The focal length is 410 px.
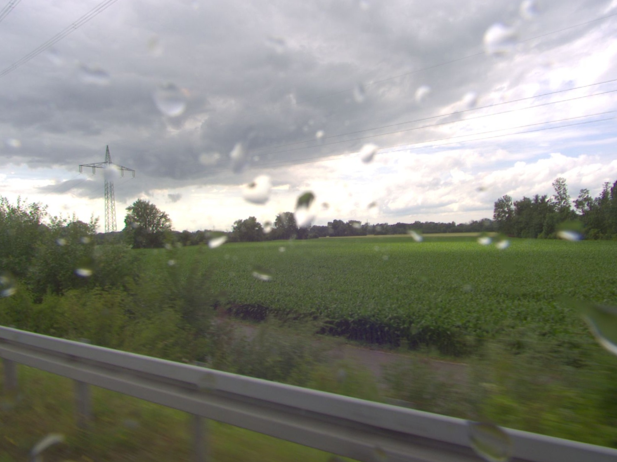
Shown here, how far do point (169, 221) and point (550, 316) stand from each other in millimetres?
19479

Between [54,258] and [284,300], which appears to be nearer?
[54,258]

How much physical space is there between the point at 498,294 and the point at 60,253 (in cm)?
2755

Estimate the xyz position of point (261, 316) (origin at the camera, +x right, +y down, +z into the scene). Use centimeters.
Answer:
(-329, 576, 2832)

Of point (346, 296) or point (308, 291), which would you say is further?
point (308, 291)

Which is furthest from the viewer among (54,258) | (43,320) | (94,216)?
(94,216)

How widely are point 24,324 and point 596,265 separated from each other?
5656 centimetres

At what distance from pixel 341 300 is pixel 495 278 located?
1798 centimetres

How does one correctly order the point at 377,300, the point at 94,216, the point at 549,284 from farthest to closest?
the point at 549,284
the point at 377,300
the point at 94,216

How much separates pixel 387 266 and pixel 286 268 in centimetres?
1372

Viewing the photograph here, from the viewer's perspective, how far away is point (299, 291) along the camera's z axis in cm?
3185

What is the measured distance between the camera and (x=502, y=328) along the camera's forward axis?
19.6 meters

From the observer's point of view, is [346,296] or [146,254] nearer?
[146,254]

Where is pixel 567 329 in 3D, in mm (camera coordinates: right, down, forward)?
(11427, 4197, 17818)

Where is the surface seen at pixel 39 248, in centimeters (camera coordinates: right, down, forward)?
(-908, 56, 1363)

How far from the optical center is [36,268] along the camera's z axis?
1272 cm

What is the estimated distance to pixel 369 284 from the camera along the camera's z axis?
118 feet

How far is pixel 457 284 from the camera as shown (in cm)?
3313

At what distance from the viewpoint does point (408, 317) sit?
2118 cm

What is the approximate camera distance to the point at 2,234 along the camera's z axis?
47.2 ft

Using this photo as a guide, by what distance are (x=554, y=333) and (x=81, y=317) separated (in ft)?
60.2

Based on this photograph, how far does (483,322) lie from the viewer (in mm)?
19030

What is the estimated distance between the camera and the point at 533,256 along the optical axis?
65.8 meters
